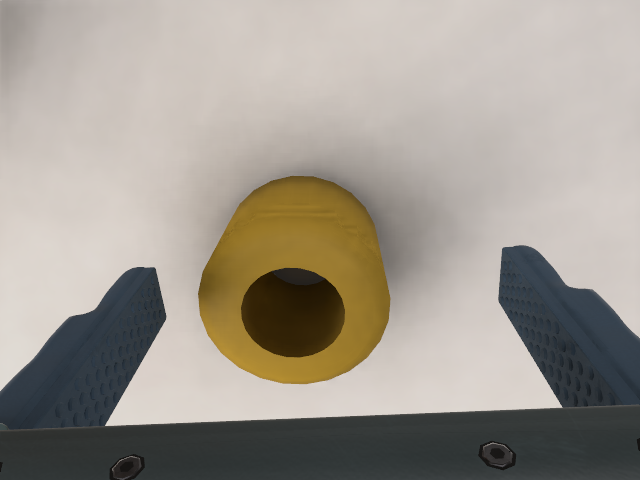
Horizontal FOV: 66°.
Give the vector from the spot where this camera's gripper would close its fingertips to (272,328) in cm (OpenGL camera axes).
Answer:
(-2.1, -2.0, -2.7)

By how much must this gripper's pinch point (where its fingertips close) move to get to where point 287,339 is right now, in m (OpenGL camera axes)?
(-0.015, -0.023, -0.024)

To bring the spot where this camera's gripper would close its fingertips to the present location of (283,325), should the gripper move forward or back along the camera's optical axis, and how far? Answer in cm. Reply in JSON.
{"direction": "forward", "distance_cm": 3.2}

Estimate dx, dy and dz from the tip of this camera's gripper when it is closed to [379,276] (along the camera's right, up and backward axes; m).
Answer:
(0.018, 0.002, -0.005)

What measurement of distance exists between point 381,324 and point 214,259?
0.204ft

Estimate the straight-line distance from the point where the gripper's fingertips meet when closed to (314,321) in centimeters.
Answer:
3.9

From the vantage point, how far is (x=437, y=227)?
0.705 ft

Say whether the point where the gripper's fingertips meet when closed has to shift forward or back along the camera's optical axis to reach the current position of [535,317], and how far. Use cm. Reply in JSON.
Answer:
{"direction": "back", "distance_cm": 3.2}

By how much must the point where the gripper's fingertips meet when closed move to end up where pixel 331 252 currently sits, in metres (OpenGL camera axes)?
(0.001, 0.010, 0.002)

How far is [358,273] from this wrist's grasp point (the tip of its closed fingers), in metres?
0.01

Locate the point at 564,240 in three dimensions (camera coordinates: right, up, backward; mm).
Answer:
(106, 0, -216)

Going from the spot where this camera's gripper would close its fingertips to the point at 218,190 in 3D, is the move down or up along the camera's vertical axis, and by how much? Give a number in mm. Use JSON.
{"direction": "up", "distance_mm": 35}

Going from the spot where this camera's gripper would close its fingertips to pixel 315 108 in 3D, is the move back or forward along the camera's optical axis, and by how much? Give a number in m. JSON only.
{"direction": "forward", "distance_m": 0.033}

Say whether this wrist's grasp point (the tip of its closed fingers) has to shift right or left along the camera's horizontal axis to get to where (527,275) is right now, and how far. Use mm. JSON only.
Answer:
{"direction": "right", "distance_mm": 55}

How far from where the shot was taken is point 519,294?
0.466 ft

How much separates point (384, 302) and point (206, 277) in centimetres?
6.2

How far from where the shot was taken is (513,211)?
8.32 inches

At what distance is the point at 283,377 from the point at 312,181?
0.08 m

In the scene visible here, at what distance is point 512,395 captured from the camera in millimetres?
249

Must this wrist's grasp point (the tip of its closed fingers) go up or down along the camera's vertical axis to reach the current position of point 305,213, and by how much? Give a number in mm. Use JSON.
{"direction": "up", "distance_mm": 23}
